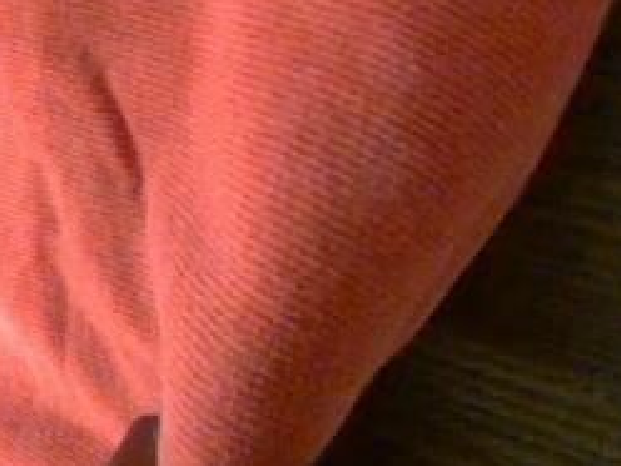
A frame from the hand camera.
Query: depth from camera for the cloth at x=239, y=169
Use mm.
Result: 81 millimeters.
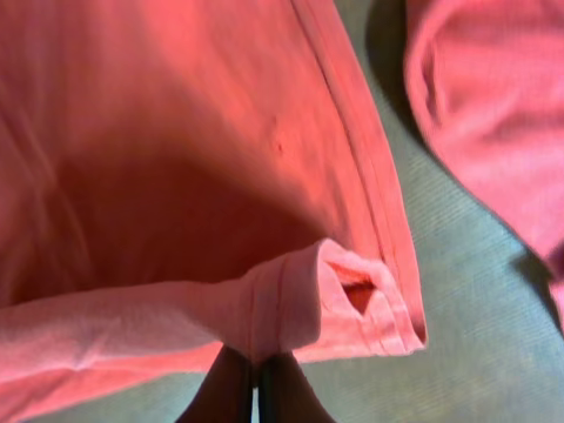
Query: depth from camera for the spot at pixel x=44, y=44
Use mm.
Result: 171 millimeters.
